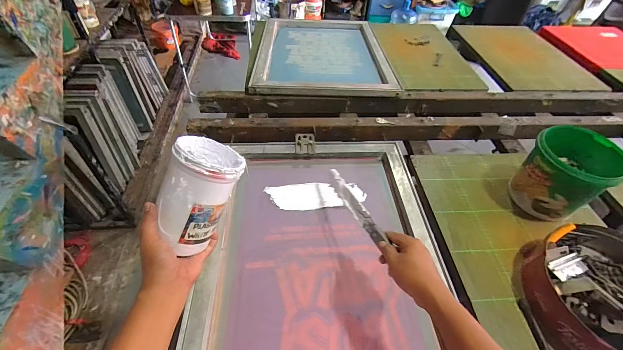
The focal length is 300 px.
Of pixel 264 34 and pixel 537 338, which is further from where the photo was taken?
pixel 264 34

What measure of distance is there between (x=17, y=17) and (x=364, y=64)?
1102 mm

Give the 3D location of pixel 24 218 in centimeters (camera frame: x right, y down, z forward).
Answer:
(-88.0, 13.2, 91.5)

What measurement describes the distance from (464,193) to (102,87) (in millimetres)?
1764

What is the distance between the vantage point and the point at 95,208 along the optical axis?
150.4 centimetres

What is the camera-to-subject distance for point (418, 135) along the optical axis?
2.860 ft

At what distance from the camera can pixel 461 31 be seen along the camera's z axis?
4.838 feet

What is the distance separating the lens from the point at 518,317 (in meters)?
0.55

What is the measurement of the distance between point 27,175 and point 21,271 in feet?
0.99

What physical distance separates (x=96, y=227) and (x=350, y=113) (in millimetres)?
1474

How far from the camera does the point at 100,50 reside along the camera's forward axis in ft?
5.26

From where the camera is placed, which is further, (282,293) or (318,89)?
(318,89)

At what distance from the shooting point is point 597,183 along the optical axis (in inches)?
23.08

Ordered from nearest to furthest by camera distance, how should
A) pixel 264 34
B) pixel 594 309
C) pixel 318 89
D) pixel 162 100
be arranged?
1. pixel 594 309
2. pixel 318 89
3. pixel 264 34
4. pixel 162 100

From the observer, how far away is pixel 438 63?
1189mm

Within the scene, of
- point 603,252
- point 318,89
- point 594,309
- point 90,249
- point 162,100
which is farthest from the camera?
point 162,100

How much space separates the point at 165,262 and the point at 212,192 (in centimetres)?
10.8

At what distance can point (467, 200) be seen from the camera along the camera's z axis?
73.1 cm

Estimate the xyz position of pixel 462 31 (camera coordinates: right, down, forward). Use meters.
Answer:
(0.747, -0.708, 1.469)

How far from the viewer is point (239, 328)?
1.671 ft

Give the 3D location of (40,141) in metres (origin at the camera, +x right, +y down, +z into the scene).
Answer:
(-0.901, -0.112, 0.989)

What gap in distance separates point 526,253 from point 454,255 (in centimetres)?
15.5

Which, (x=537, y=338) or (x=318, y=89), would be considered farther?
(x=318, y=89)
